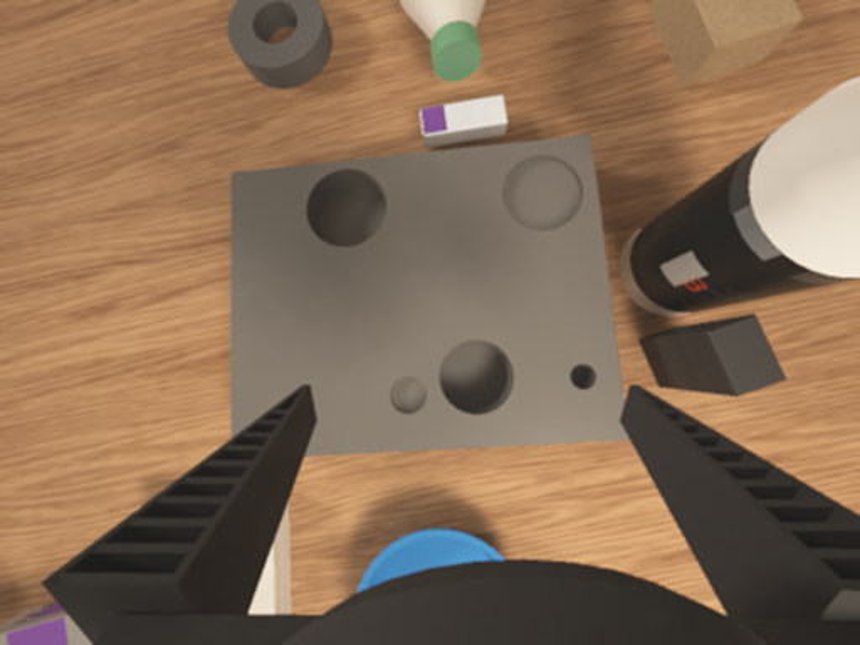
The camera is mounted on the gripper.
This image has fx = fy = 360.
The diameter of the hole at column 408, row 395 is 20 mm.
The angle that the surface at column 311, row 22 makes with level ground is 0 degrees.
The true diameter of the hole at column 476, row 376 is 41 mm.
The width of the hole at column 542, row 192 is 45 mm.
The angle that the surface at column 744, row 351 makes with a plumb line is 90 degrees.
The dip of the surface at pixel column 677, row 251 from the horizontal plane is 90 degrees.
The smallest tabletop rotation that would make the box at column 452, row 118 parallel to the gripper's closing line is 7 degrees.
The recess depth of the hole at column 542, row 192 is 4 mm.
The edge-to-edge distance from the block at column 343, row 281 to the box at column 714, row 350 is 27 mm.
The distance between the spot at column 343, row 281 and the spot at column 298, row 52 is 169 mm.
